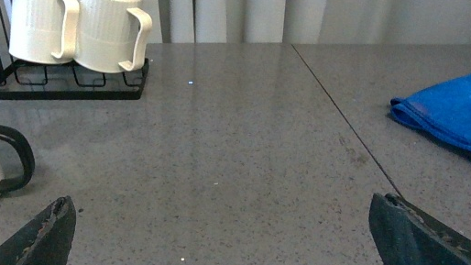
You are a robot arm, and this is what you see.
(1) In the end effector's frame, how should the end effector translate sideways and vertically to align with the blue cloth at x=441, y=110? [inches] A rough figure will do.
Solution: 12 inches to the right, 5 inches down
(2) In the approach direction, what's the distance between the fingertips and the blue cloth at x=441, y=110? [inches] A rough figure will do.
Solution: ~12 inches
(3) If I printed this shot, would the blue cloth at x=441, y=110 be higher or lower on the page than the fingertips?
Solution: higher
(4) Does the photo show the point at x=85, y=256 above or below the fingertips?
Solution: below
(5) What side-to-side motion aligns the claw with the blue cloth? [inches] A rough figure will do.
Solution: 12 inches to the right
